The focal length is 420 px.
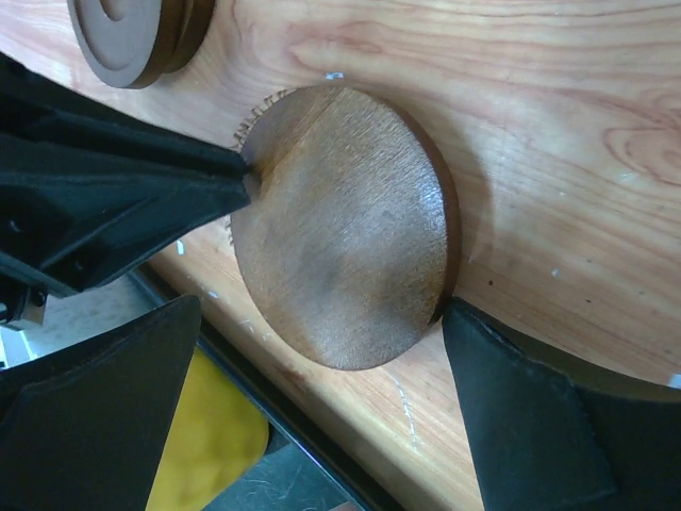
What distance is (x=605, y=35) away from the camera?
0.107 meters

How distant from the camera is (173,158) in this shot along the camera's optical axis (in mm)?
161

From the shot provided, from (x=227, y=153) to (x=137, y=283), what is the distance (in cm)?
14.3

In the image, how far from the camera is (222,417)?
0.215m

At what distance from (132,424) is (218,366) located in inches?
4.68

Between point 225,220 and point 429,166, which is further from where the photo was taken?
point 225,220

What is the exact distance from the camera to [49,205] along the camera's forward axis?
14.6 cm

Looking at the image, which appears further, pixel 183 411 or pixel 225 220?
pixel 225 220

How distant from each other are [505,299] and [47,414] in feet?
0.415

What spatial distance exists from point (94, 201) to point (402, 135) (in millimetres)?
112

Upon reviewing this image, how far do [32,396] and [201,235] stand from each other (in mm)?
186

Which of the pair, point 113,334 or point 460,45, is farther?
point 460,45

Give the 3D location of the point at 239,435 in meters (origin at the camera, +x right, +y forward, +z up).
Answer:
(-0.052, 0.220, -0.098)

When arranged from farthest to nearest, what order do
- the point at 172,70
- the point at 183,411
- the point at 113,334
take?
the point at 172,70
the point at 183,411
the point at 113,334

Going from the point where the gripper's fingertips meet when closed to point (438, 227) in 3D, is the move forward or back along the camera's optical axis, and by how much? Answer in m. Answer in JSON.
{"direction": "back", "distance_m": 0.020}

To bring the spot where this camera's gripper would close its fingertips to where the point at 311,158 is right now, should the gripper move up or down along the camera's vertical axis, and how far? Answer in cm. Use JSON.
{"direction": "up", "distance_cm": 5.5}

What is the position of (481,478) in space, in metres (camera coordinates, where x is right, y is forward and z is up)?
(0.040, 0.113, -0.062)

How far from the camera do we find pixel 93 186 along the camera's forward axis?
140 millimetres

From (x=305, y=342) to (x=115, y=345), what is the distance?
0.295ft

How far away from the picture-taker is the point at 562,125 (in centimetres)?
11.7

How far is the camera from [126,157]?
0.146m

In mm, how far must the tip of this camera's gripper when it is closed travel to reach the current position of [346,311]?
13

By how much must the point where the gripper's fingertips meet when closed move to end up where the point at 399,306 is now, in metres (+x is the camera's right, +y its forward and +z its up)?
(0.028, -0.008, 0.001)

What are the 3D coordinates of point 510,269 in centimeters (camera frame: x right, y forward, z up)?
(5.6, 13.5, -0.6)

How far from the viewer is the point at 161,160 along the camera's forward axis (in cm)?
16.0

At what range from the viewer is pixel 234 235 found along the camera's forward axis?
19.2 cm

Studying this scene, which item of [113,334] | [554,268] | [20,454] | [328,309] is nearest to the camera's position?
[20,454]
